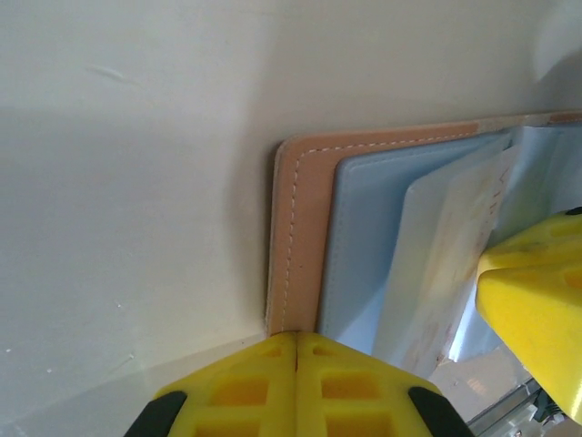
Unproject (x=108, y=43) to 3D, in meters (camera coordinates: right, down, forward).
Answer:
(-0.025, -0.024, 0.049)

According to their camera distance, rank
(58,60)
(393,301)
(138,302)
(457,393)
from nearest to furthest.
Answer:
(58,60)
(138,302)
(393,301)
(457,393)

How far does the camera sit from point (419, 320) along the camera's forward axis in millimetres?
114

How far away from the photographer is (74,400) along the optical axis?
69 mm

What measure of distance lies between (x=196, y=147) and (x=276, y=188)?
0.055 ft

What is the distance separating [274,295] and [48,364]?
0.044m

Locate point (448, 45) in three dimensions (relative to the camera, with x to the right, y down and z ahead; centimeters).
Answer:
(3.7, -4.0, 8.2)

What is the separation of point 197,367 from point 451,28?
0.097m

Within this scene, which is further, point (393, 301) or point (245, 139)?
point (393, 301)

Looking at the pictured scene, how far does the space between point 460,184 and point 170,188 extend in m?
0.073

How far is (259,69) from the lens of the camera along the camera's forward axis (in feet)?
0.201

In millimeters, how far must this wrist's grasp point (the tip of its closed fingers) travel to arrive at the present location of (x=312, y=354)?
17

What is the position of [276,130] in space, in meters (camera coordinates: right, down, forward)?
(-0.003, -0.017, 0.068)

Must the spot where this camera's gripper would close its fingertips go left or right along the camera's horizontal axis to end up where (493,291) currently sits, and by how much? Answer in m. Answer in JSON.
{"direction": "right", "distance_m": 0.059}

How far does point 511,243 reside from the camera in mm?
121

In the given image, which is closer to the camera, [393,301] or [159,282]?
[159,282]

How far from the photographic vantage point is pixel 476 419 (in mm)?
234

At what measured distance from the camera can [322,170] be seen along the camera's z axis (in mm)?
71

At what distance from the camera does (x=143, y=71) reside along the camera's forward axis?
52mm

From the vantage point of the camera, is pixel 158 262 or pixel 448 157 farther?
pixel 448 157

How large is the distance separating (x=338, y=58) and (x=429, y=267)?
6.4 centimetres

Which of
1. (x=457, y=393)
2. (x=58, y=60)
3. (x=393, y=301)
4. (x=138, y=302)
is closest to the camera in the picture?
(x=58, y=60)

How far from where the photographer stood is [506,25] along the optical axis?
0.295 ft

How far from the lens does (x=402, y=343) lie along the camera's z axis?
116mm

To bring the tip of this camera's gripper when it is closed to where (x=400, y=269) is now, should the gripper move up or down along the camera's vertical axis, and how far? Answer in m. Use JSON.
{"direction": "up", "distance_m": 0.021}

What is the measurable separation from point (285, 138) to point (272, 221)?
0.017 metres

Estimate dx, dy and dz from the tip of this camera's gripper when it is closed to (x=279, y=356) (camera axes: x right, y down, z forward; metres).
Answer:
(-0.004, -0.005, -0.016)
